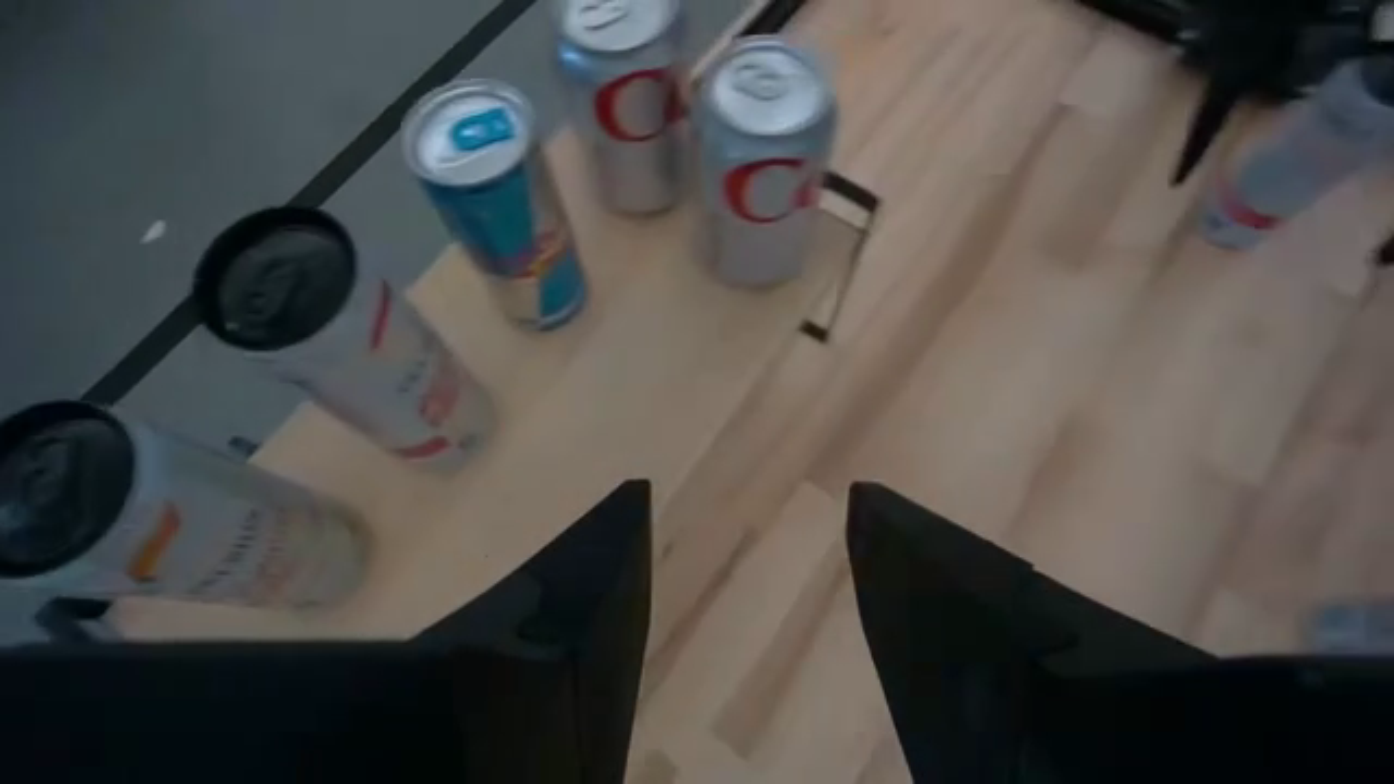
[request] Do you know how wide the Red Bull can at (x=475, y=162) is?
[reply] 0.047m
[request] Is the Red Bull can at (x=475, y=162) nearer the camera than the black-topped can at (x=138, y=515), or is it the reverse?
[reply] the black-topped can
